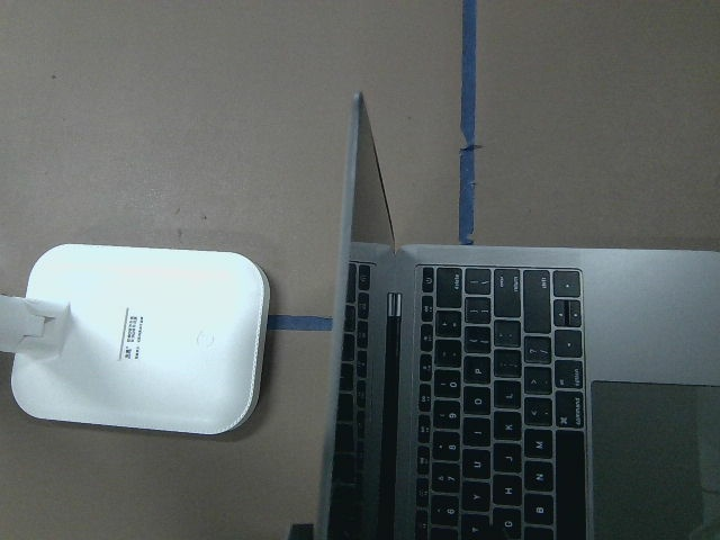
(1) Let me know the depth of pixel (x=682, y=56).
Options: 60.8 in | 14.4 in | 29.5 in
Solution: 14.4 in
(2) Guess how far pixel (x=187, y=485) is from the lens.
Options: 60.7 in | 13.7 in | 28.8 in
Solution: 13.7 in
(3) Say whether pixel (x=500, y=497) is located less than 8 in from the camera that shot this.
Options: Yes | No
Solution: No
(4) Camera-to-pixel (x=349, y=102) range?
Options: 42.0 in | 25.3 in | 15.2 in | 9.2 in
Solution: 15.2 in
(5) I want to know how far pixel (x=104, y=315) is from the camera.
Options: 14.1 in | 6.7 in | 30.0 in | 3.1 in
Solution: 14.1 in
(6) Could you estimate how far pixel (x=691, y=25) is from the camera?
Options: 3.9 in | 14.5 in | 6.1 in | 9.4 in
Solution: 14.5 in
